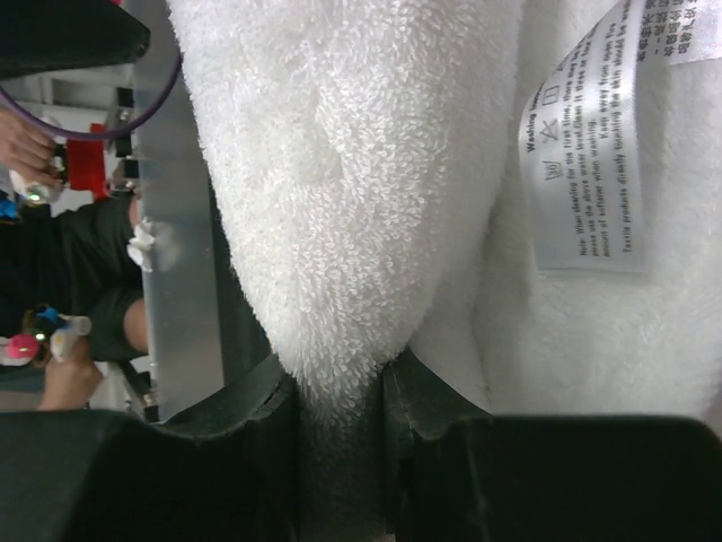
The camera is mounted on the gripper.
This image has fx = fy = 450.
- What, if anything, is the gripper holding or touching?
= White terry fabric
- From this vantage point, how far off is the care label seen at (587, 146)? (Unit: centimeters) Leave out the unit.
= 10.2
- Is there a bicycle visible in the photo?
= No, there is no bicycle visible in the photo.
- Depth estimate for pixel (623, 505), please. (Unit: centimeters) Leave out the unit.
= 3.0
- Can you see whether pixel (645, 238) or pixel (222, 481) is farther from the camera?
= pixel (645, 238)
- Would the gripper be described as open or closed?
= Mostly closed
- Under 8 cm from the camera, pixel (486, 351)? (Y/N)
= N
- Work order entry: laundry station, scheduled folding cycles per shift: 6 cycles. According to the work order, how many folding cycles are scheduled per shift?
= The work order schedules 6 cycles per shift.
